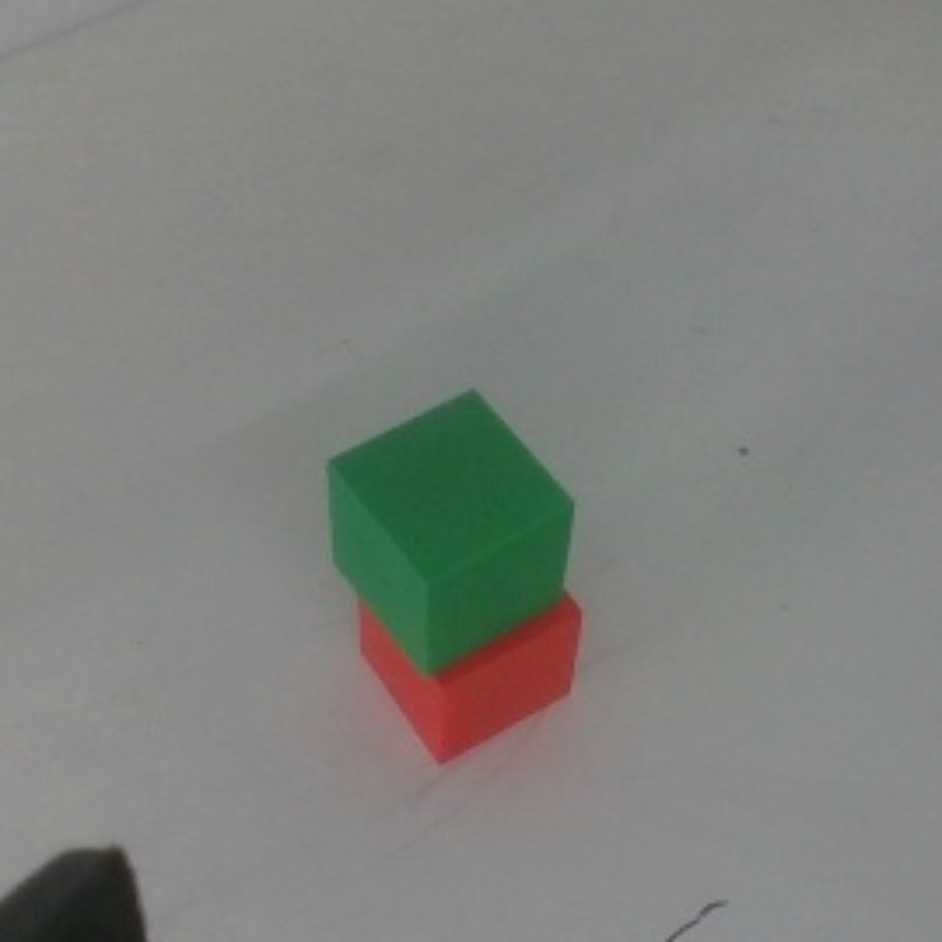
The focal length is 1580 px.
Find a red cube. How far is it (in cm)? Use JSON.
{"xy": [509, 677], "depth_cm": 49.0}
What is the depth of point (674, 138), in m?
0.727
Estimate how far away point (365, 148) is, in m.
0.706
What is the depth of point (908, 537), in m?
0.581
